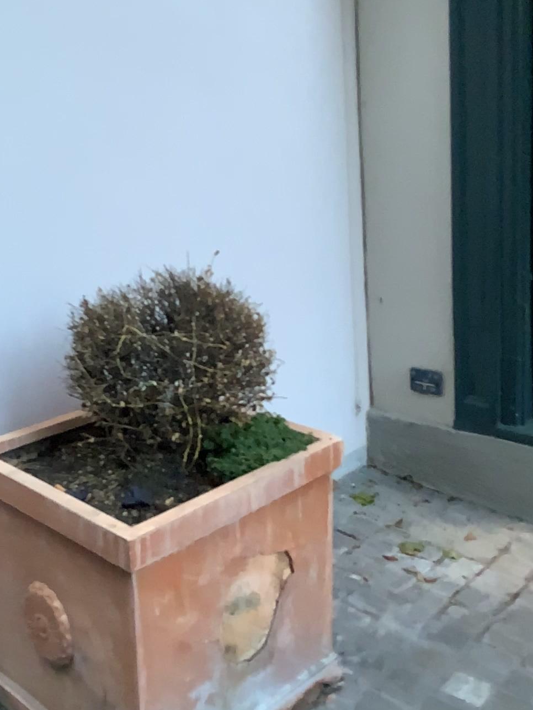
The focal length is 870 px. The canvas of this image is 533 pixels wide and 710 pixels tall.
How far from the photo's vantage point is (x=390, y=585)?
2250 mm

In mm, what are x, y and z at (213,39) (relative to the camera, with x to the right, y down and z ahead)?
(-138, -816, 2242)

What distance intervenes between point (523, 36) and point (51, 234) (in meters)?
1.34

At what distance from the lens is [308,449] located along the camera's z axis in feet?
5.61

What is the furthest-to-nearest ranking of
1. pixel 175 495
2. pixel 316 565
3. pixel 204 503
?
pixel 316 565 → pixel 175 495 → pixel 204 503

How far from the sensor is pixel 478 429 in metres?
2.65

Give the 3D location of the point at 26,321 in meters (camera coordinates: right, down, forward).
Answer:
(-0.54, -0.08, 1.94)

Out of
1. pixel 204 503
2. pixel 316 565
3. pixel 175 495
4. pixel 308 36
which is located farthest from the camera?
pixel 308 36

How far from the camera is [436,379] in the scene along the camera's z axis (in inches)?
108

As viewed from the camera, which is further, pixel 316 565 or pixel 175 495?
pixel 316 565

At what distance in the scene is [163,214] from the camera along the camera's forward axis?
2.19 m

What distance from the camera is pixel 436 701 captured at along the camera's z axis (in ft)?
5.97

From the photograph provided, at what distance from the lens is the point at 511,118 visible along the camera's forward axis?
239cm

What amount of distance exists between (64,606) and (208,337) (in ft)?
1.84

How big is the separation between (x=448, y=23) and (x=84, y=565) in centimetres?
176

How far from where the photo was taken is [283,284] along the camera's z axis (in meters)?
2.57

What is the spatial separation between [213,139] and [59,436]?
90 cm

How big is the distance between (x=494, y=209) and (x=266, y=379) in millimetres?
796

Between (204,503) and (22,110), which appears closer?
(204,503)

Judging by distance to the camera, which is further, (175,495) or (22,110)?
(22,110)

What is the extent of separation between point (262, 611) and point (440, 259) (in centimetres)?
132

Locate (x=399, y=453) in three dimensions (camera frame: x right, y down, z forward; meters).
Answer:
(0.43, 0.32, 2.88)

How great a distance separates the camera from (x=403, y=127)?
2.61m
